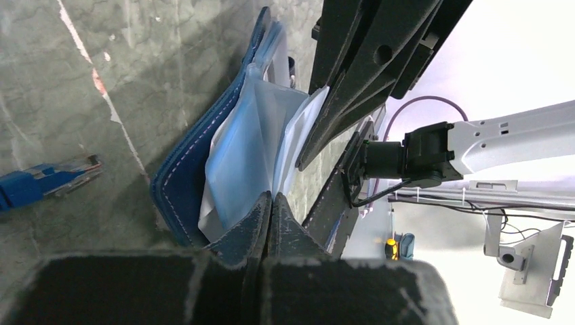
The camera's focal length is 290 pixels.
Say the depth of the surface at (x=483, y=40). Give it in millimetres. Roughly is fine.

562 mm.

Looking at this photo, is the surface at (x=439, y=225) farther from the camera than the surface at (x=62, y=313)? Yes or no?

Yes.

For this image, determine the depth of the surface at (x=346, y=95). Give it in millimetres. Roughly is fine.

154 mm.

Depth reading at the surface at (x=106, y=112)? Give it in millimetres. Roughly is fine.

123 mm.

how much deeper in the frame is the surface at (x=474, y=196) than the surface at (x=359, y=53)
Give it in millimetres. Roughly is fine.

587 mm.

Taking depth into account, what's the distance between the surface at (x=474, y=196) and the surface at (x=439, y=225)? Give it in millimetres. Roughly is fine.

350 mm.

